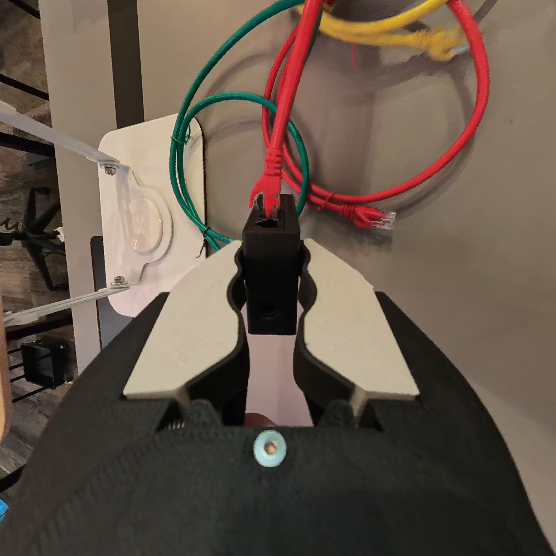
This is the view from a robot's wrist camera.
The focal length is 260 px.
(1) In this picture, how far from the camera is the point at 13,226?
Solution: 180.8 centimetres
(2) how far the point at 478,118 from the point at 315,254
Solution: 14.2 centimetres
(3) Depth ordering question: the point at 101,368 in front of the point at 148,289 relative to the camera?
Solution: Yes
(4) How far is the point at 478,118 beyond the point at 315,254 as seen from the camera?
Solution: 4.4 centimetres
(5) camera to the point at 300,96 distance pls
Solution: 21.2 centimetres
